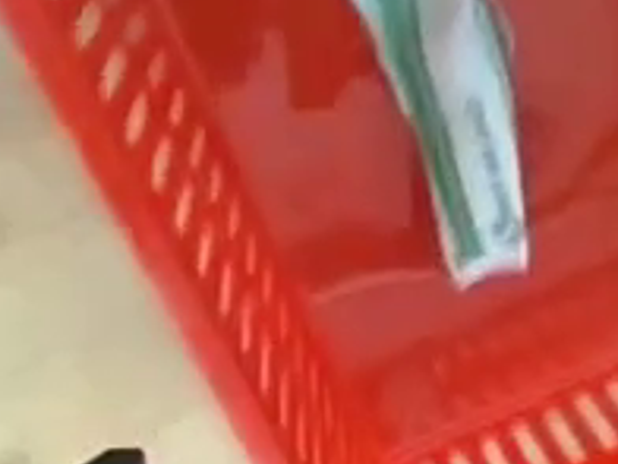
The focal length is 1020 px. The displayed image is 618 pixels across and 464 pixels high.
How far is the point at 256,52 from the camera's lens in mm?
176

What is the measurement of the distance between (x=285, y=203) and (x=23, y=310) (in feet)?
0.172

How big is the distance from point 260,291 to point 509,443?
0.222 ft

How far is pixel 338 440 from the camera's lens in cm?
18.4

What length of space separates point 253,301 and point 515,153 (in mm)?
54

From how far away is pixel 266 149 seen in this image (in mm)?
182

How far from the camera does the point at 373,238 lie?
19.2cm

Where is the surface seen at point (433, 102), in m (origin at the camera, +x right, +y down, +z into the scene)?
(0.021, -0.022, 0.178)

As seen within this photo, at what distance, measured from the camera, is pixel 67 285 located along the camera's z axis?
187 mm

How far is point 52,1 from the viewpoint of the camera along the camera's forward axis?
0.396ft

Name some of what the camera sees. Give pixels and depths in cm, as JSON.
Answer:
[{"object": "red tray", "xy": [222, 323], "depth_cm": 14.0}]

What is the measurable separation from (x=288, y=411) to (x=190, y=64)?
6.1 cm

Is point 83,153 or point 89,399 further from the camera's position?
point 89,399

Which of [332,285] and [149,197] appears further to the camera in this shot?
[332,285]

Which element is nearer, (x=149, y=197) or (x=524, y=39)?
(x=149, y=197)

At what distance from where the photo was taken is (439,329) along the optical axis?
0.659 feet

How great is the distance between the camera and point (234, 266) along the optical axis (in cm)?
15.9

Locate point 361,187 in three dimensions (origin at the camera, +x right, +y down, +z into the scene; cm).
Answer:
(0.9, -0.8, 18.8)
